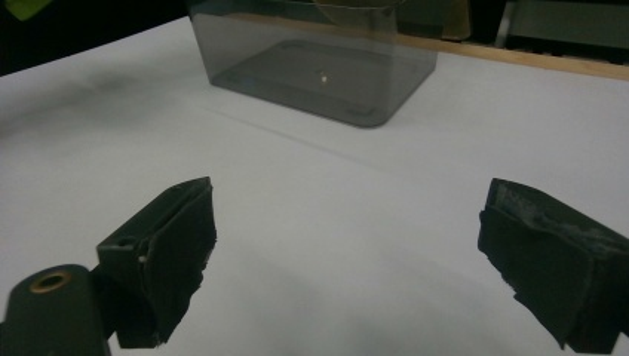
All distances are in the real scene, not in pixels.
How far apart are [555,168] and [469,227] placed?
0.306ft

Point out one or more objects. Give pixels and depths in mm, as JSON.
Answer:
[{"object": "box", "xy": [319, 61], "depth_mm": 267}]

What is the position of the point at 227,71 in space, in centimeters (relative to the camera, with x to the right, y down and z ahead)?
(-9.2, -11.3, 34.4)

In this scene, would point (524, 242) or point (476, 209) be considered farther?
point (476, 209)

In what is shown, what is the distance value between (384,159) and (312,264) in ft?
0.35

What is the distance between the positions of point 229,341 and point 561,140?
28.0 cm

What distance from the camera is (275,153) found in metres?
0.27

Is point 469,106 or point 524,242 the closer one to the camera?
point 524,242

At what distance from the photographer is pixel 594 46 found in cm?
132.9

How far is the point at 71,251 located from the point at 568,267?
252 mm

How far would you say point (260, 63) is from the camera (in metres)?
0.31

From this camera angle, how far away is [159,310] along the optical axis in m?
0.07

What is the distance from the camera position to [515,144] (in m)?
0.25

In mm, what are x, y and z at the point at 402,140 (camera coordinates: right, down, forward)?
(74, -31, 268)

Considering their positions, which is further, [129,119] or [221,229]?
[129,119]

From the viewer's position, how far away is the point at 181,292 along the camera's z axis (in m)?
0.07

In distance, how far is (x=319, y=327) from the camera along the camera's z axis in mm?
158

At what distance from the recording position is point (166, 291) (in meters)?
0.07
